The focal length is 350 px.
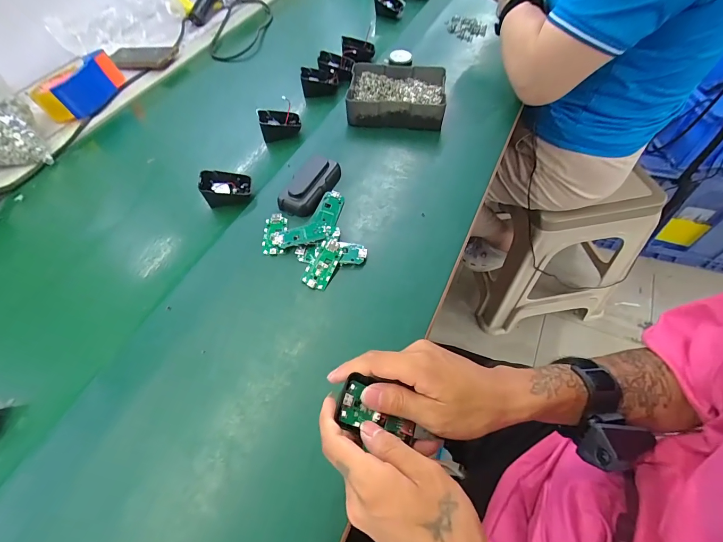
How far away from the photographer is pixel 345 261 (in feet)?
1.398

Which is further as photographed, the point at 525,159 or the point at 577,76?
the point at 525,159

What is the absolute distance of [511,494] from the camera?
0.399 meters

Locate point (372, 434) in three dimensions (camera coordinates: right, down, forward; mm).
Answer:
(9, 123, 260)

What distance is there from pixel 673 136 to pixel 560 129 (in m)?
0.513

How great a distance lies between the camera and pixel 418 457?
0.797ft

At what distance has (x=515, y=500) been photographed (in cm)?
39.4

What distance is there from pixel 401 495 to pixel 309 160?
1.470ft

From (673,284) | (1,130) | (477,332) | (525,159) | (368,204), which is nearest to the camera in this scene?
(368,204)

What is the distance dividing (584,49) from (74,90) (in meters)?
0.866

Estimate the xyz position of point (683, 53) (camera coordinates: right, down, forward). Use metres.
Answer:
(0.473, -0.319, 0.507)

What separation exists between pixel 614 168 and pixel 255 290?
708 mm

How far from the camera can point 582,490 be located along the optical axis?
35.8 cm

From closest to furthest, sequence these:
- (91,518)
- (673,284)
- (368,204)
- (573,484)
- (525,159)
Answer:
(91,518)
(573,484)
(368,204)
(525,159)
(673,284)

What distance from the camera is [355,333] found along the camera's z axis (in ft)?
1.252

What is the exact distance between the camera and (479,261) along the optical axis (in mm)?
1050

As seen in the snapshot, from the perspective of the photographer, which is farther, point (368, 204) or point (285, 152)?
point (285, 152)

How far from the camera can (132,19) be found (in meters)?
0.830

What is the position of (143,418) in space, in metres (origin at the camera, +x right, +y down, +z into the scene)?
(-0.216, 0.147, 0.344)

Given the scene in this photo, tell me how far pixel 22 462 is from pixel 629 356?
591 millimetres

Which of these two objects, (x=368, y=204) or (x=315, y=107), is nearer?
(x=368, y=204)

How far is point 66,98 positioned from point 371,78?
1.843 ft

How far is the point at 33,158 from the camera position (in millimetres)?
582
